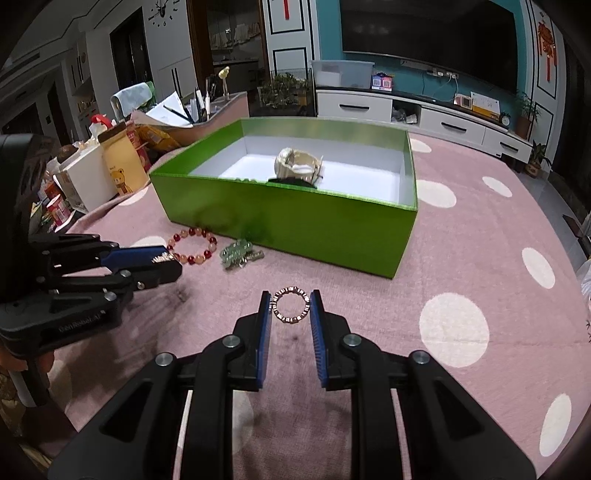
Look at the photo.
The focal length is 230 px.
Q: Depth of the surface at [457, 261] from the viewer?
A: 187 mm
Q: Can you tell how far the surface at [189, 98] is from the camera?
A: 508 mm
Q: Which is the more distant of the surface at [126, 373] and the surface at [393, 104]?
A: The surface at [393, 104]
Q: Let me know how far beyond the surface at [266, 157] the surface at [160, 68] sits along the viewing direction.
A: 1524 mm
